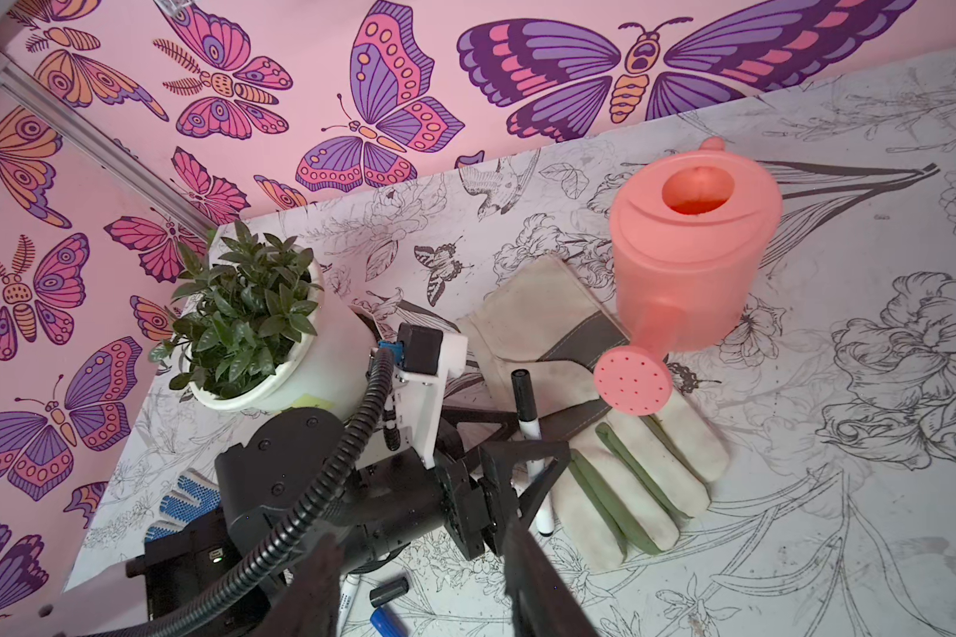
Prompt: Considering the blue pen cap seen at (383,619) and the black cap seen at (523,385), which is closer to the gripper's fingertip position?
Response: black cap

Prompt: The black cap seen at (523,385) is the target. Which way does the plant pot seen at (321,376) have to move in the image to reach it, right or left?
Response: right

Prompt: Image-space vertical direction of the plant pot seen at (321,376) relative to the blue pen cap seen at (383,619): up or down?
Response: up

